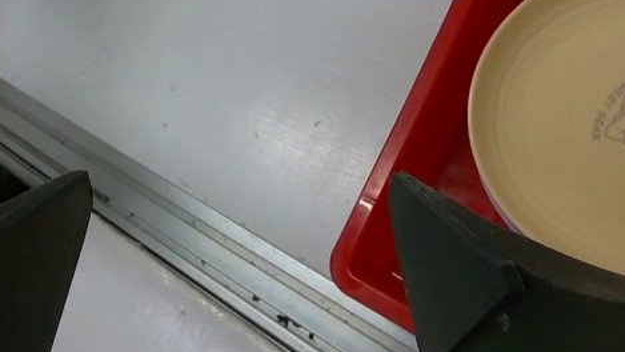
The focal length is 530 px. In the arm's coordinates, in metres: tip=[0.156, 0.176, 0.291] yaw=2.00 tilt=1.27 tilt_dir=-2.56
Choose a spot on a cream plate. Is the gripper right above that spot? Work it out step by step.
Cream plate: pixel (569, 111)
Where the gripper would land: (420, 265)
Offset right in the picture ≈ 0.111 m
Offset up in the picture ≈ 0.090 m
Picture right, in the arm's axes = (cos(yaw), sin(yaw)) = (cos(2.00), sin(2.00)) = (-0.416, 0.909)
Picture up, in the arm's axes = (-sin(yaw), cos(yaw)) = (-0.909, -0.416)
Move = offset right × picture right + offset up × picture up = 0.111 × (-0.416, 0.909) + 0.090 × (-0.909, -0.416) = (-0.128, 0.063) m
Target = tip + move = (0.156, 0.176) + (-0.128, 0.063) = (0.028, 0.239) m
Length of the move = √((-0.128)² + 0.063²) = 0.143 m
Lined up (within 0.02 m)? 0.143 ≥ 0.02, so no
